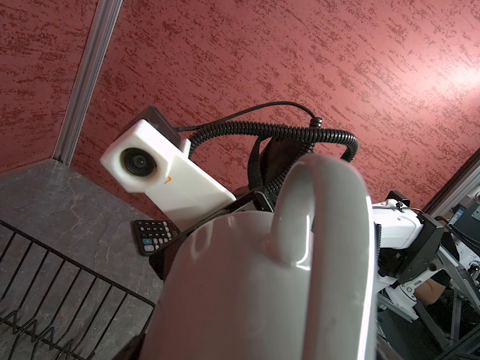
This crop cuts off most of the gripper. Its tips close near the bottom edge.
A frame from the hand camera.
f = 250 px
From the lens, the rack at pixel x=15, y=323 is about 13.8 in away.
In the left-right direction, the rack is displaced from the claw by 13.1 in to the left.
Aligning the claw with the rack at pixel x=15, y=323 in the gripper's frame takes 13.1 in to the left and 8.3 in down.
